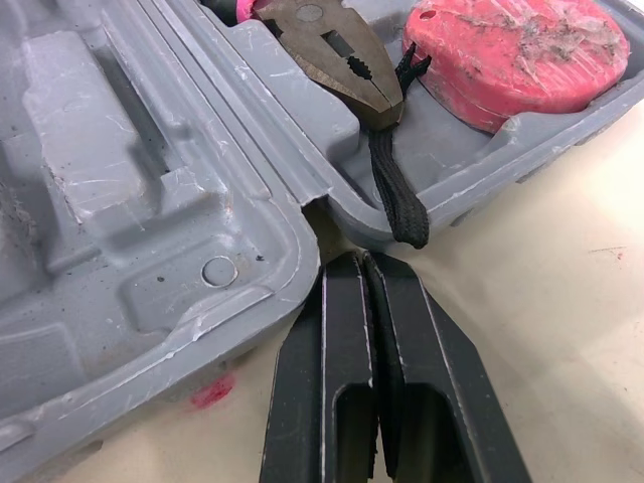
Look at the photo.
<question>Does the pink tape measure at (513, 50) sit beyond the 3 inches mark from the camera? True or false?</question>
<answer>true</answer>
<question>Now find how far point (22, 363) is from the pink tape measure at (513, 50). Give it in inches.</question>
<answer>5.5 inches</answer>
<question>Using depth, how far is point (238, 268) from point (102, 84) in inches?</question>
<answer>2.4 inches</answer>
<question>Which is farther away in this picture, point (150, 338) or point (102, 84)?</question>
<answer>point (102, 84)</answer>
<question>In this picture, how far from the camera is point (84, 64) in inches?</question>
<answer>4.1 inches</answer>
<question>Depth estimate for point (63, 240), please. Give it in inches.</question>
<answer>3.3 inches</answer>
